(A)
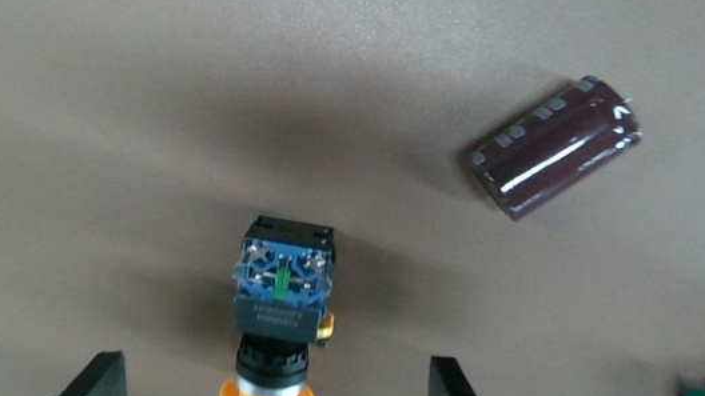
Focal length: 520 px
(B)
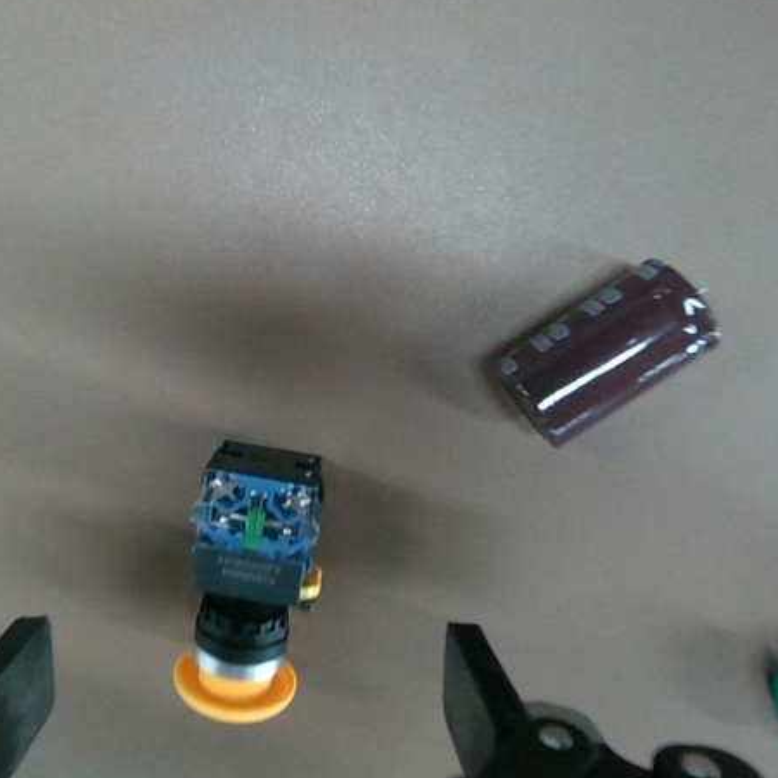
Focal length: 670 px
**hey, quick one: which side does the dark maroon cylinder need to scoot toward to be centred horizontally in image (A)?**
left

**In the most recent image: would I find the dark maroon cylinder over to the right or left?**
right

